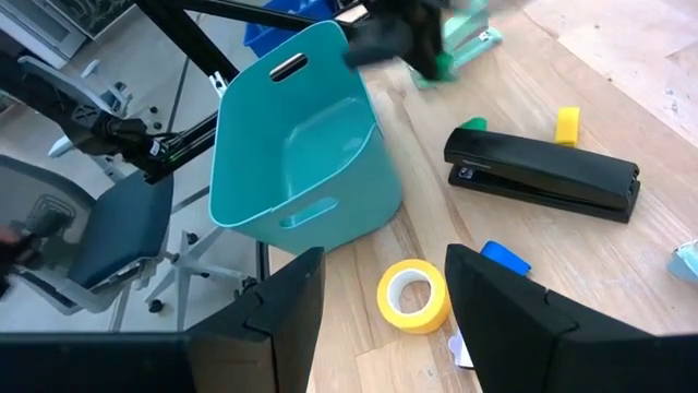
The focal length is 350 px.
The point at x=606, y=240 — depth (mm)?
Looks like 277 mm.
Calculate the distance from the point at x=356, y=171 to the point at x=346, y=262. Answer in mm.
Best guess: 131 mm.
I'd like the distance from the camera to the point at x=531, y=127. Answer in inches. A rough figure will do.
14 in from the camera.
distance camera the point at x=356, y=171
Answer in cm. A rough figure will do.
Roughly 29 cm from the viewpoint.
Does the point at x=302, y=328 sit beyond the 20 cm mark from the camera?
no
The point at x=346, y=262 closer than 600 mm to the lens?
yes
